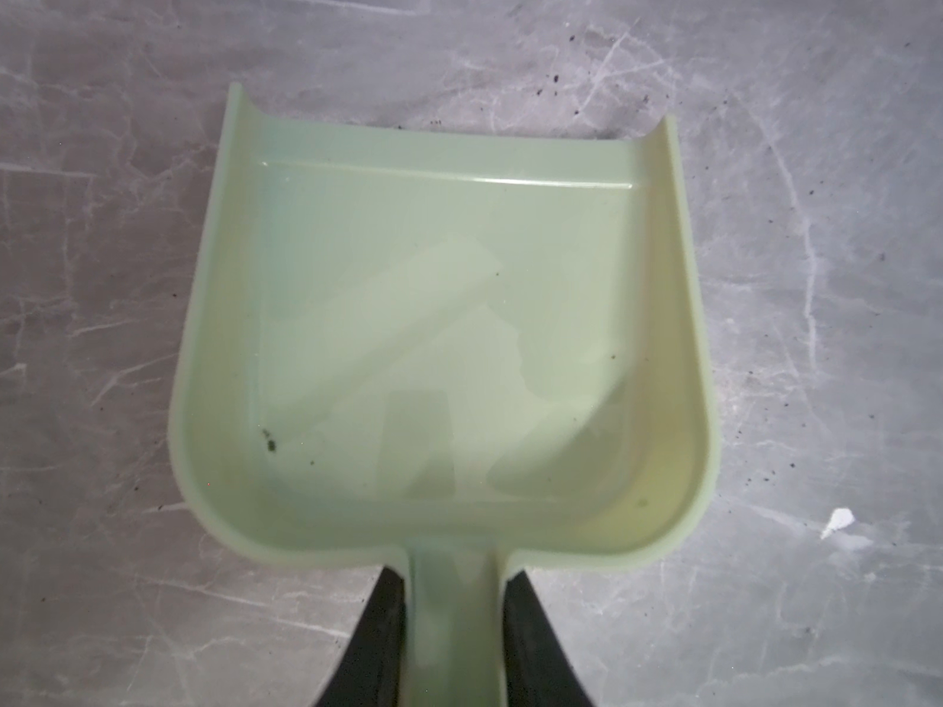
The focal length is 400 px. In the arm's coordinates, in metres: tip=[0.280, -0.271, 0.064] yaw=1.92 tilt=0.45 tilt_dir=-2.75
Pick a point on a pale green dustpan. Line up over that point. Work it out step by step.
Pale green dustpan: pixel (445, 407)
Going straight down, the gripper lands at: (449, 574)
Error right in the picture: about -0.001 m
Error up in the picture: about 0.035 m
Picture right, in the arm's axes = (cos(yaw), sin(yaw)) = (cos(1.92), sin(1.92)) = (-0.342, 0.940)
Picture up, in the arm's axes = (-sin(yaw), cos(yaw)) = (-0.940, -0.342)
Move = error right * picture right + error up * picture up = -0.001 * (-0.342, 0.940) + 0.035 * (-0.940, -0.342) = (-0.033, -0.013) m
Goal = tip + move = (0.280, -0.271) + (-0.033, -0.013) = (0.247, -0.284) m
Length of the move = sqrt((-0.033)^2 + (-0.013)^2) = 0.035 m
Lined up before moving (within 0.02 m)? 0.035 >= 0.02, so no
